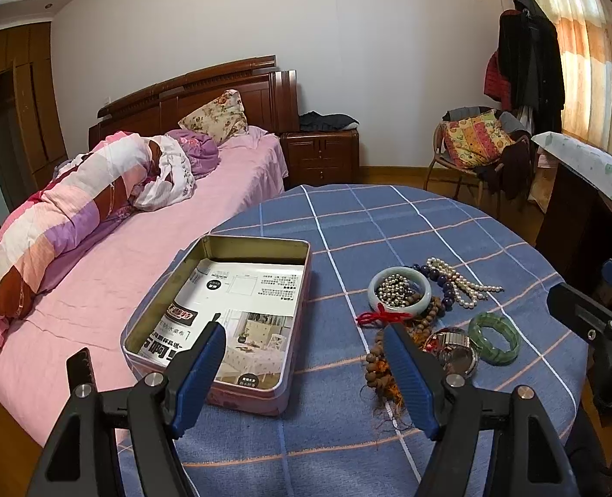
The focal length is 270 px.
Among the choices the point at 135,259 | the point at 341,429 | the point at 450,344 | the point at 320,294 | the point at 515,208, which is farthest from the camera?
the point at 515,208

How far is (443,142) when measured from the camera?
137.3 centimetres

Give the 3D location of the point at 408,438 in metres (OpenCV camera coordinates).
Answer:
(0.082, 0.150, 0.160)

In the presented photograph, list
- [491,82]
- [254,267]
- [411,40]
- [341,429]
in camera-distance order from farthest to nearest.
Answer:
1. [411,40]
2. [491,82]
3. [254,267]
4. [341,429]

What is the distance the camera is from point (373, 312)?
268 millimetres

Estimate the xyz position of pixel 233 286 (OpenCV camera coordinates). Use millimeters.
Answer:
(-90, 46, 320)

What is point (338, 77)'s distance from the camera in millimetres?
1750

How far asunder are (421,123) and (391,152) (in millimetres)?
378

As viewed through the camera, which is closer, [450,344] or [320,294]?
[450,344]

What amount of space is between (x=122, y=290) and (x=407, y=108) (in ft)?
7.30

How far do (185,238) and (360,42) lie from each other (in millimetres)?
1930

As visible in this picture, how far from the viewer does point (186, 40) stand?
152.3 centimetres

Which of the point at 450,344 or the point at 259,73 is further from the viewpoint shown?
the point at 259,73

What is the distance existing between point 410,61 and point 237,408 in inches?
92.06

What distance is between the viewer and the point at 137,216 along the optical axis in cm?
88.3

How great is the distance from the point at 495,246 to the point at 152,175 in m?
1.20

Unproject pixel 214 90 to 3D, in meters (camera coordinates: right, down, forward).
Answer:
(-0.672, -1.185, 1.648)

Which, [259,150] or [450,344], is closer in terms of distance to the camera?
[450,344]

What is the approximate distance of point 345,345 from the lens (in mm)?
251

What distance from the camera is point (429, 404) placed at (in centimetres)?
6.2

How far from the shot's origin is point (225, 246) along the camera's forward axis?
0.34m

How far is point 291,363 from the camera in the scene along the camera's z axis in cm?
20.3

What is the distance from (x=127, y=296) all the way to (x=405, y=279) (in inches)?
23.26
